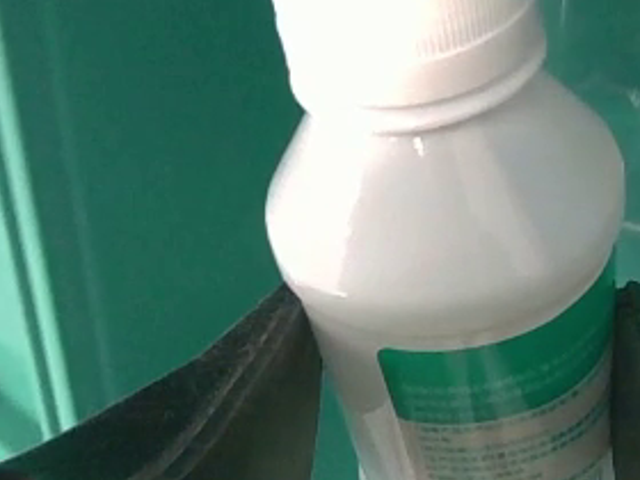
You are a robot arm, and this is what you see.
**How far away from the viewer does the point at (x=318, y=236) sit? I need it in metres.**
~0.12 m

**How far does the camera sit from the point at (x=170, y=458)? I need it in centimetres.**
~9 cm

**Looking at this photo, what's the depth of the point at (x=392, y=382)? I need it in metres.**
~0.12 m

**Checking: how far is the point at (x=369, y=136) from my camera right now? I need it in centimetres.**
~11 cm

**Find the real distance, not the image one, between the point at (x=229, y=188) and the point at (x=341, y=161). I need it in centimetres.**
~9 cm

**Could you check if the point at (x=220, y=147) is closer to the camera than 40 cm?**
Yes

